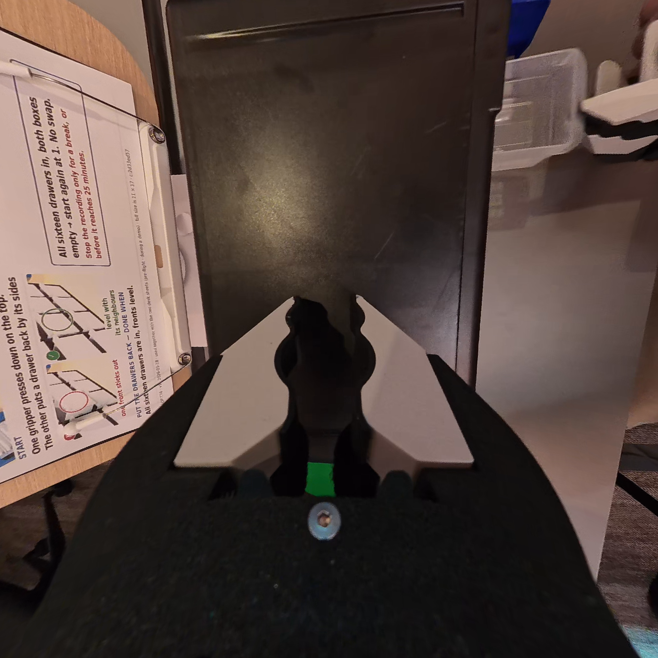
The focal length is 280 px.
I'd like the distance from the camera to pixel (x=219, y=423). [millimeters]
72 mm.
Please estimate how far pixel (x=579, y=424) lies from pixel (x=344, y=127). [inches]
18.3 in.
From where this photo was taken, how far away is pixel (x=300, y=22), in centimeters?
13.0 cm.
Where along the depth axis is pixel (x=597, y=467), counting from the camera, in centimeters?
38.2 cm.
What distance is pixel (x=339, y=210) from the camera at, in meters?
0.145 m.
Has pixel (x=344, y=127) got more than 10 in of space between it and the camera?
No.
